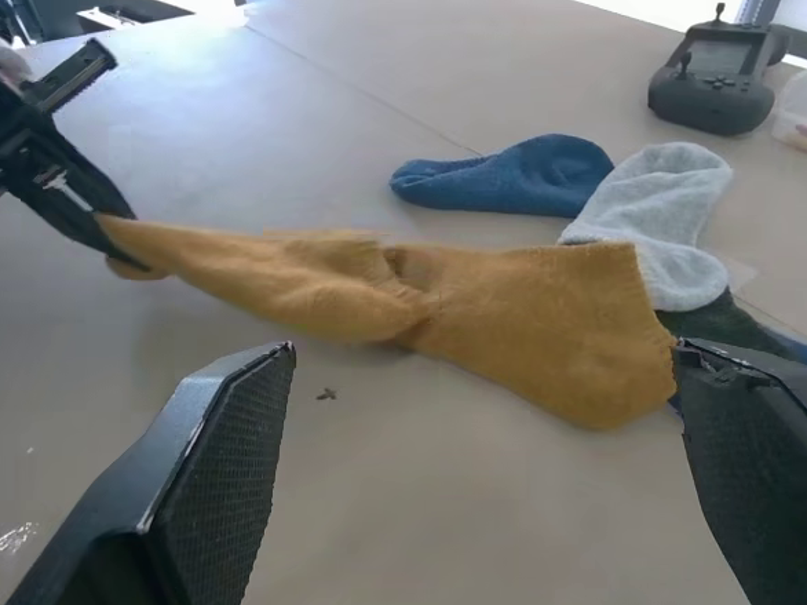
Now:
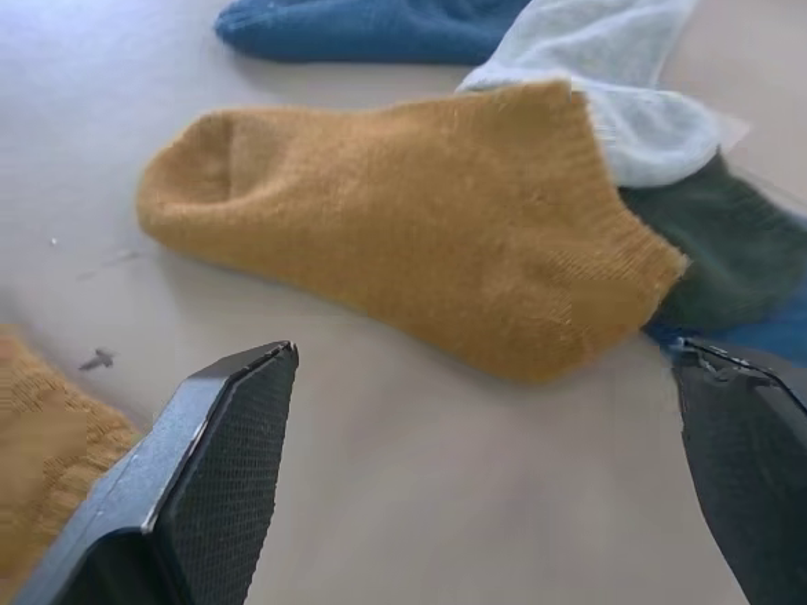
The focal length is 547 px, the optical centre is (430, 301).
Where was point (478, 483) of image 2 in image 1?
[559, 487]
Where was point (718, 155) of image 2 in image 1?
[726, 292]
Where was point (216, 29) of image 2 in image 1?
[392, 185]
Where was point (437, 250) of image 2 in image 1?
[539, 342]
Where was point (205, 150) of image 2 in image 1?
[389, 270]
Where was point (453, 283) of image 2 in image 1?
[548, 364]
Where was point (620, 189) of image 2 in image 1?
[657, 311]
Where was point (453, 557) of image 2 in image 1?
[543, 526]
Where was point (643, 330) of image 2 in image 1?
[670, 401]
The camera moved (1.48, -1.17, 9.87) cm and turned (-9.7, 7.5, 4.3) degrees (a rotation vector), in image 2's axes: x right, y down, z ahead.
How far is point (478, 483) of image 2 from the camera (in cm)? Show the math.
In image 1: (559, 487)
Lens distortion: small
Corrected for the turn = (559, 487) rotated by (9.7, -7.5, -4.3) degrees = (491, 379)
Shift in y = 379 - 483 = -104 px
Pixels from centre = 379 - 301 = 78 px
Depth = (focal length * move down - pixels from centre * move ahead) / shift = (547 * (-1.17) - 78 * 9.87) / (-104) = (-639.99 - 769.86) / (-104) = -1409.85 / (-104) = 13.6 cm
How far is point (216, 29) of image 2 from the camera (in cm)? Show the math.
In image 1: (392, 185)
Lens distortion: small
Corrected for the turn = (392, 185) rotated by (9.7, -7.5, -4.3) degrees = (302, 87)
Shift in x = 302 - 216 = 86 px
Pixels from centre = 302 - 430 = -128 px
Depth = (focal length * move right - pixels from centre * move ahead) / shift = (547 * 1.48 - (-128) * 9.87) / 86 = (809.56 - (-1263.36)) / 86 = 2072.92 / 86 = 24.1 cm
